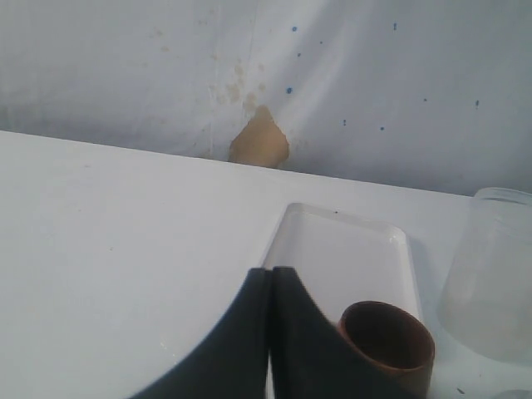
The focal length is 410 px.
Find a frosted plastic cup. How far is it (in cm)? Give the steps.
Position in the image: (485, 307)
Endpoints: (485, 189), (485, 355)
Size in pixels = 355 - 189 = 166 px
Actual size ≈ 16.3 cm
Depth = focal length × actual size / size in pixels = 410 × 16.3 / 166 = 40.3 cm
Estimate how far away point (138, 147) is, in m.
0.81
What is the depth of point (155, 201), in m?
0.59
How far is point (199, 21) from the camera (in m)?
0.69
